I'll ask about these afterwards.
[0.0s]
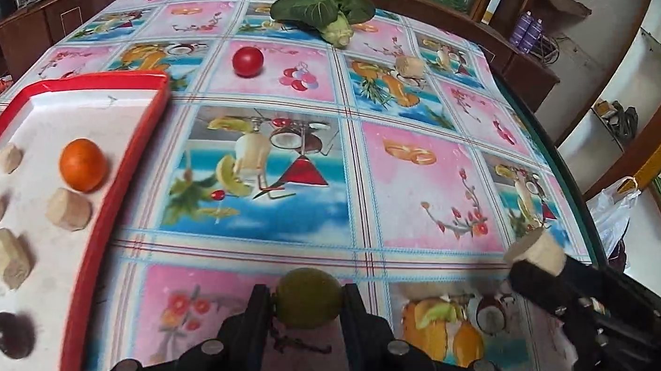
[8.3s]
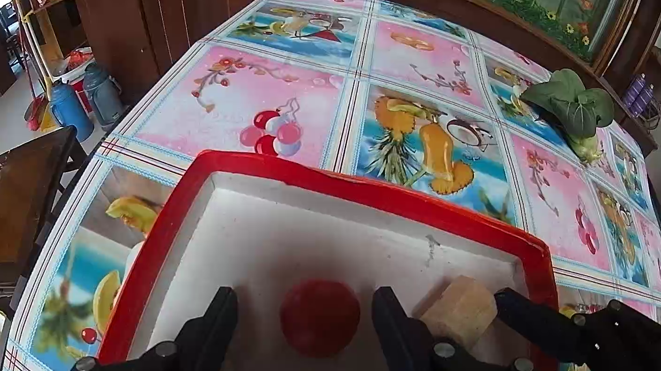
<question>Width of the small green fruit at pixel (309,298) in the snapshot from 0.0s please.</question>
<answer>About 2.4 centimetres across.</answer>
